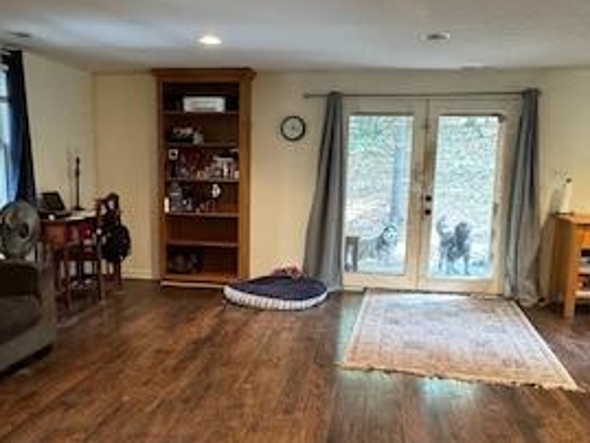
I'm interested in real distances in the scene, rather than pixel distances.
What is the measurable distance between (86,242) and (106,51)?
1.66 metres

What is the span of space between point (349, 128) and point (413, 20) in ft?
7.52

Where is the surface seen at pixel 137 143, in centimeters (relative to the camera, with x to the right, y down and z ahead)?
(-169, -81, 611)

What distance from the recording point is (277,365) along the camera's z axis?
3.61 meters

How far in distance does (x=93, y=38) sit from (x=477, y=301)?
405 cm

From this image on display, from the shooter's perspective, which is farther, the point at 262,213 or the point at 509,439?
the point at 262,213

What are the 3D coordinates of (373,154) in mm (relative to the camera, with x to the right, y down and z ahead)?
(785, -655, 5905)

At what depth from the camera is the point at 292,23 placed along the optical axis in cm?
371

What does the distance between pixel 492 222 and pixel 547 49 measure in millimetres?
1830

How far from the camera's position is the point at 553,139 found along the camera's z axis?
560 centimetres

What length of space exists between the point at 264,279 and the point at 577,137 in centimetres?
326

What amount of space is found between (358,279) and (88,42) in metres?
3.38

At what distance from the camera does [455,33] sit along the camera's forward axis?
13.1 feet

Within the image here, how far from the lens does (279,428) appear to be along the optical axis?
8.89 ft

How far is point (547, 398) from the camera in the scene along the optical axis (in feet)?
10.5

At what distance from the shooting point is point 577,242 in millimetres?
4982

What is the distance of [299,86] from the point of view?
19.4ft

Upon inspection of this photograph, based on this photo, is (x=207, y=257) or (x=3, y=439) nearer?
(x=3, y=439)

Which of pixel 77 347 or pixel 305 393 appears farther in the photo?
pixel 77 347

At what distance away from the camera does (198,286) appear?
5.95m

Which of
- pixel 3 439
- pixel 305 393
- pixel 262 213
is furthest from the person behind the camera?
pixel 262 213

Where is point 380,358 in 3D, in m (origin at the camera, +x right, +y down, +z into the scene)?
(0.56, 0.92, 3.77)

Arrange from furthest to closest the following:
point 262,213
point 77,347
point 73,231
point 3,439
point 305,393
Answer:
1. point 262,213
2. point 73,231
3. point 77,347
4. point 305,393
5. point 3,439
